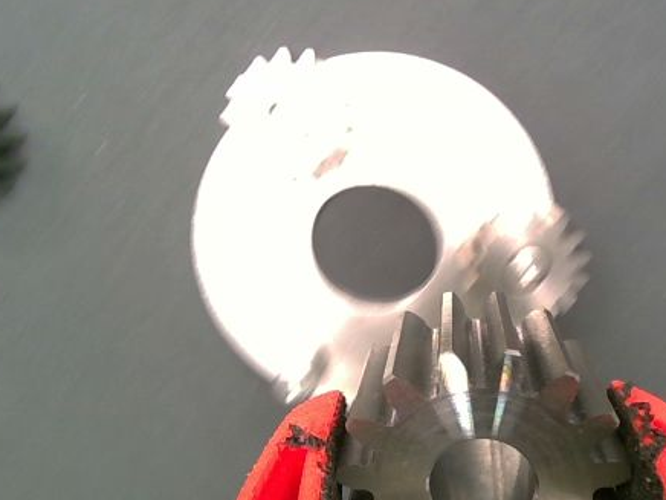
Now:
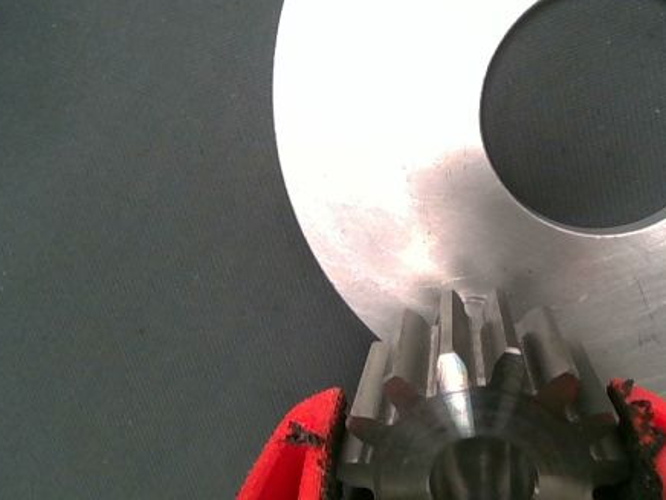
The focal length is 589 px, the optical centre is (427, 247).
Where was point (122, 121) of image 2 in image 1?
[105, 233]
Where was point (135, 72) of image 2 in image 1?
[114, 207]
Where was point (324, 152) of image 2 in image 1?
[225, 258]
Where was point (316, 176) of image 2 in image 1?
[220, 271]
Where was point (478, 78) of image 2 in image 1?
[310, 223]
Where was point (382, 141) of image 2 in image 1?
[257, 254]
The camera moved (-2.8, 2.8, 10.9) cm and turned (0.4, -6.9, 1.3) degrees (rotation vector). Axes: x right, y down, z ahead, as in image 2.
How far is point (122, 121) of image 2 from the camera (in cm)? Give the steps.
Match in image 1: (105, 233)
Lens distortion: small
With the camera's turn undone = (105, 233) rotated by (-0.4, 6.9, -1.3) degrees = (192, 244)
Shift in y = 244 - 121 = 123 px
Pixels from centre = 244 - 247 = -3 px
Depth = (focal length * move down - pixels from centre * move ahead) / shift = (589 * 2.8 - (-3) * 10.9) / 123 = (1649.2 - (-32.7)) / 123 = 1681.9 / 123 = 13.7 cm
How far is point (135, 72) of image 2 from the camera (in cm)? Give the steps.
Match in image 1: (114, 207)
Lens distortion: small
With the camera's turn undone = (114, 207) rotated by (-0.4, 6.9, -1.3) degrees = (199, 219)
Shift in y = 219 - 72 = 147 px
Pixels from centre = 219 - 247 = -28 px
Depth = (focal length * move down - pixels from centre * move ahead) / shift = (589 * 2.8 - (-28) * 10.9) / 147 = (1649.2 - (-305.2)) / 147 = 1954.4 / 147 = 13.3 cm
